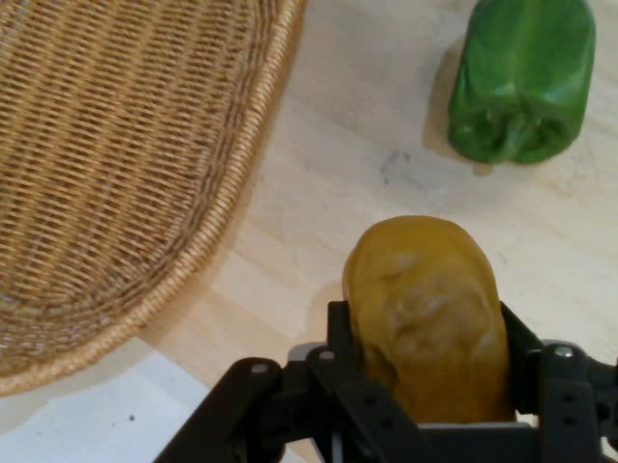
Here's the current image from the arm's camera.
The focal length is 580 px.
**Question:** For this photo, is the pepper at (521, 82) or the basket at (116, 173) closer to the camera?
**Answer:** pepper

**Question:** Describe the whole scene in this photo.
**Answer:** A black gripper is at a yellow-brown, rounded object that looks like a pepper, above a pale wooden surface. A green pepper lies at the upper right, and part of a brown wicker basket fills the left side. A patch of white surface shows at the lower left.

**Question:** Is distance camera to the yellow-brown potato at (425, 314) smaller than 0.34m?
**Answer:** Yes

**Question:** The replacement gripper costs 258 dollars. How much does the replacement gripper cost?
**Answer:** 258 dollars

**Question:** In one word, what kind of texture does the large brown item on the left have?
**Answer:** Woven

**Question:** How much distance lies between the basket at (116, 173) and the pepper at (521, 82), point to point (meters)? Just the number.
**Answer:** 0.226

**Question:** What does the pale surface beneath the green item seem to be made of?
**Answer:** Light-coloured wood

